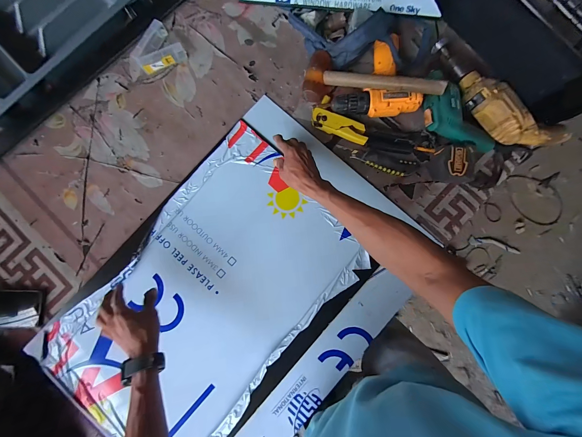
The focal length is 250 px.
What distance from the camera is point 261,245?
55.7cm

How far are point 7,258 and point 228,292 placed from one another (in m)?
0.496

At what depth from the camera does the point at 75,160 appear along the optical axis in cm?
57.7

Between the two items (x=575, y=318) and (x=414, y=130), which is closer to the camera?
(x=414, y=130)

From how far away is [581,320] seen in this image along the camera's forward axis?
1.199 metres

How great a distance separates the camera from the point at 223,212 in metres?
0.556

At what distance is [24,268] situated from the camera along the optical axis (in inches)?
21.96

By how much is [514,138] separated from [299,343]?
1.974 feet

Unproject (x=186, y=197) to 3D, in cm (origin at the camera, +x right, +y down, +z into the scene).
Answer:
(-23.4, -4.7, 56.1)

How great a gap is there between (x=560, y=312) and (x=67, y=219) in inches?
77.42

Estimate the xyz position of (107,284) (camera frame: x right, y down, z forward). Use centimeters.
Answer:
(-40.1, 14.4, 54.8)

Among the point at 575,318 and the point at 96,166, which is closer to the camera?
the point at 96,166

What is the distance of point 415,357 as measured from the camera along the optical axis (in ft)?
1.629

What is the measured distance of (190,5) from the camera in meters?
0.608

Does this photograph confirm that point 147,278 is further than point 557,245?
No

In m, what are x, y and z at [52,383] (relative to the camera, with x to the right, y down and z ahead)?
(-0.508, 0.351, 0.535)

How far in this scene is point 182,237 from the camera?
55.6 centimetres

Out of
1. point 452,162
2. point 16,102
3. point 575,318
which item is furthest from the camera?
point 575,318

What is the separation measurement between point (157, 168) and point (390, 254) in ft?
1.726

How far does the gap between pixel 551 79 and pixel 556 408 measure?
0.616 metres

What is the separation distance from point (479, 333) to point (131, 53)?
2.602 ft

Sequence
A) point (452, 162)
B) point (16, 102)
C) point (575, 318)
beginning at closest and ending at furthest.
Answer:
point (452, 162), point (16, 102), point (575, 318)

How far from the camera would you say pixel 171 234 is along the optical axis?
558 millimetres
